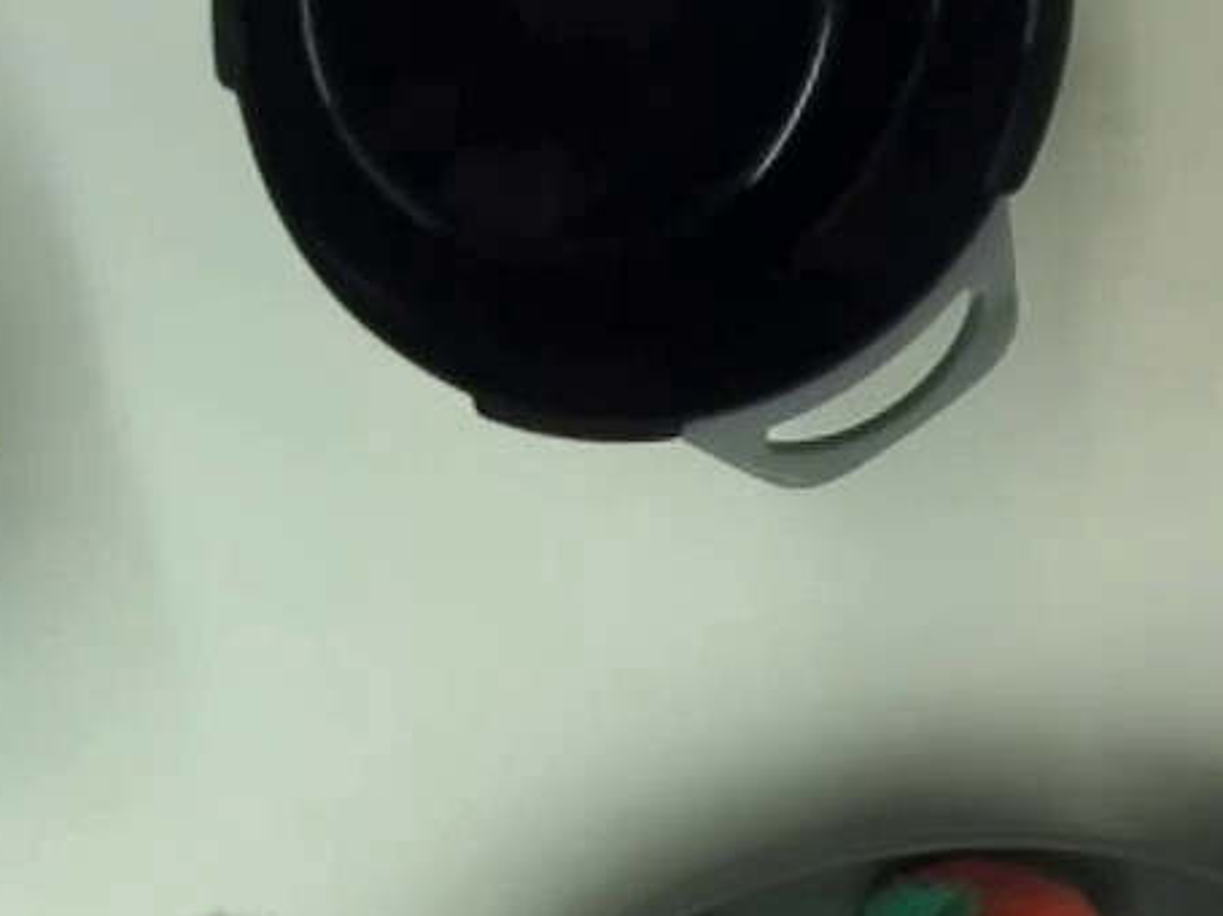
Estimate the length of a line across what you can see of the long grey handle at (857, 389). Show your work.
Physical span ≈ 4.8 cm
Endpoints: (742, 470), (1013, 281)
Span in the image = √((1013 - 742)² + (470 - 281)²) = 330 px
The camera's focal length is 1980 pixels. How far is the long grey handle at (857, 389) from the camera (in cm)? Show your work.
Distance from the camera = focal length · physical span / span in the image = 1980 · 4.8 / 330 = 28.8 cm
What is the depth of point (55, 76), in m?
0.34
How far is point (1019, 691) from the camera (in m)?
0.40
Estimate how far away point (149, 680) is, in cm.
39.1
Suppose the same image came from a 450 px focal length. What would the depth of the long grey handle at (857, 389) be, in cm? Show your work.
Distance from the camera = focal length · physical span / span in the image = 450 · 4.8 / 330 = 6.5 cm
